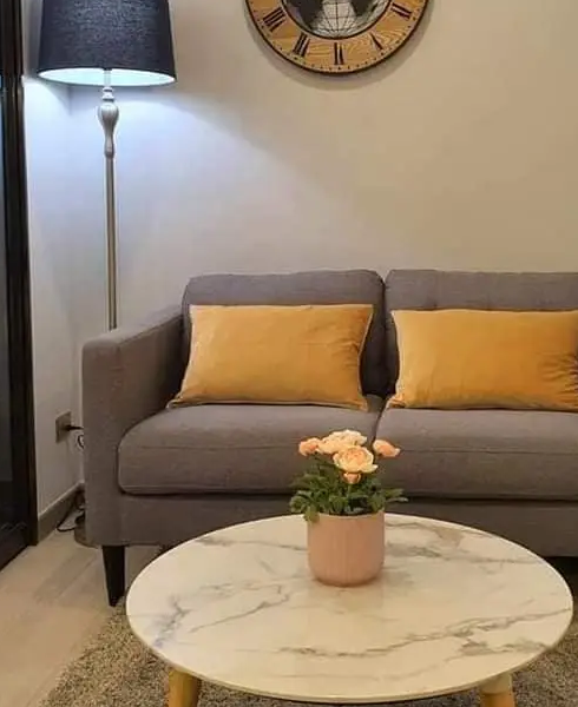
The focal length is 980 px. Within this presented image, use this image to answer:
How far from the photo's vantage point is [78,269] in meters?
3.50

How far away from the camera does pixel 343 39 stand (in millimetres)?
3271

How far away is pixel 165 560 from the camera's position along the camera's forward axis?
76.4 inches

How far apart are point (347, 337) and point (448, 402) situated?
14.8 inches

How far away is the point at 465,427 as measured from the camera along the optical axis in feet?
8.24

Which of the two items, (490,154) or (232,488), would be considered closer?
(232,488)

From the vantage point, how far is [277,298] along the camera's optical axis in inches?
121

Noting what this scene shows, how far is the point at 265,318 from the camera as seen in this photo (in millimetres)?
2914

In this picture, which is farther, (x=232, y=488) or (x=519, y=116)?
(x=519, y=116)

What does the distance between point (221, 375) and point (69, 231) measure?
99 centimetres

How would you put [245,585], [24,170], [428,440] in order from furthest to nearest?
[24,170], [428,440], [245,585]

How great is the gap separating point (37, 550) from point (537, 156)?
206cm

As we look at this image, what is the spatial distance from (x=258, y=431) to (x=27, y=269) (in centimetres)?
104

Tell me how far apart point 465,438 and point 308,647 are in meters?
1.02

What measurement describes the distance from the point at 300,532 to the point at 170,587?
0.36 m

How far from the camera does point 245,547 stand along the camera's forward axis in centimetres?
199

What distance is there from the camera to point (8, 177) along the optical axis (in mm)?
3032

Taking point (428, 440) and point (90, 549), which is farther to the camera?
point (90, 549)

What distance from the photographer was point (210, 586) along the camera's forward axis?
1.81 meters

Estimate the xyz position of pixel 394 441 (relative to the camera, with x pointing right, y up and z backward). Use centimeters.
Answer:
(27, -22, -249)

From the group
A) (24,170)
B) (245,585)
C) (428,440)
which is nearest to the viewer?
(245,585)

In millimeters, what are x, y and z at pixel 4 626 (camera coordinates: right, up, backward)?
(-722, -692, -2563)

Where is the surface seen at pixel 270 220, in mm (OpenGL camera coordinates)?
(-64, 462, -3405)
